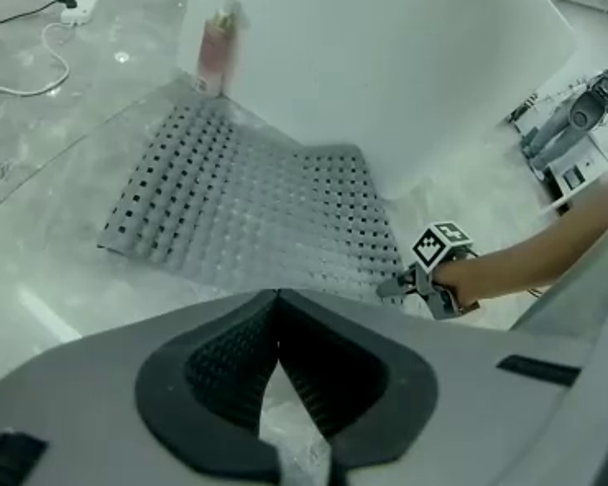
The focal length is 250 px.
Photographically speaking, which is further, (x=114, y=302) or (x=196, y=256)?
(x=196, y=256)

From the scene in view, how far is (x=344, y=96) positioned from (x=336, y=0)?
7.58 inches

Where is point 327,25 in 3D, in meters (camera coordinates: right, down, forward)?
(0.057, -0.388, 0.338)

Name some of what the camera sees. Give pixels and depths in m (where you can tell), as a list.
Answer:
- pink bottle (219, 46): 0.389 m
- white curved wall (398, 5): 0.280 m
- bath mat (250, 192): 0.476 m
- white cable (4, 91)

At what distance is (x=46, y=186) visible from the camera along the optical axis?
280mm

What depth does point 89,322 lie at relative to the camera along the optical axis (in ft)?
0.927

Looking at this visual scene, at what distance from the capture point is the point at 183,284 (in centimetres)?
36.7

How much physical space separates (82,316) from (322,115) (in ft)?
1.924

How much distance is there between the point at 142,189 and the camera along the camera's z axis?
0.332 metres

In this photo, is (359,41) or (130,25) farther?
(130,25)

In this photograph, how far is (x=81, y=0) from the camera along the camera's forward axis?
338 millimetres

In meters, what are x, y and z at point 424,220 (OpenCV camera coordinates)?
(0.368, -0.054, 0.735)

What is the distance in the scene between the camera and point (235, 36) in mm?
390

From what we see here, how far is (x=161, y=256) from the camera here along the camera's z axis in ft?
1.148

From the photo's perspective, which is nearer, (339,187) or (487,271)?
(487,271)

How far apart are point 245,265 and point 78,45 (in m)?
0.722

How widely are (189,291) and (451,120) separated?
0.576 metres

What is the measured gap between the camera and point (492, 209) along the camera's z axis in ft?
3.536
